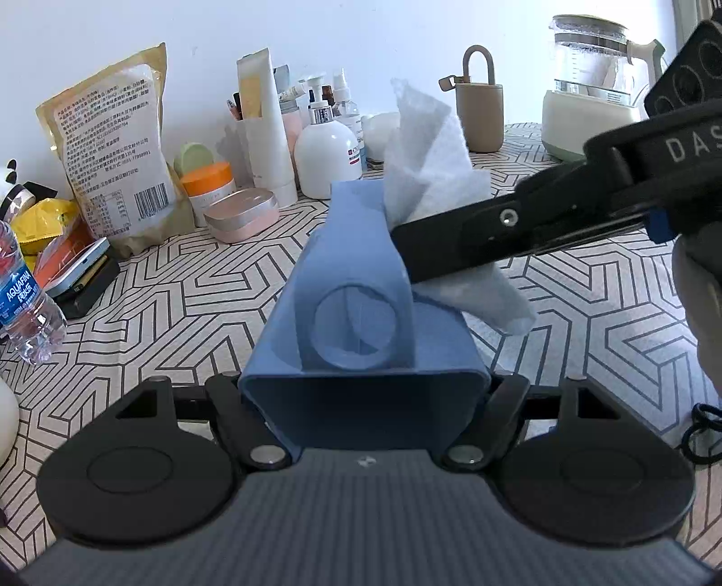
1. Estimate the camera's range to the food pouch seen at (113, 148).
~26.9cm
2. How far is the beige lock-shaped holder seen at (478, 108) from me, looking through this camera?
~43.8cm
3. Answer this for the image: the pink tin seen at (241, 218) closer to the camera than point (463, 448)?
nope
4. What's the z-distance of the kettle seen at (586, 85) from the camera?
~32.7cm
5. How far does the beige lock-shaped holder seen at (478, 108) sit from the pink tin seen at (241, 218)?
~37.5cm
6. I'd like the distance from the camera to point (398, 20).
~45.3cm
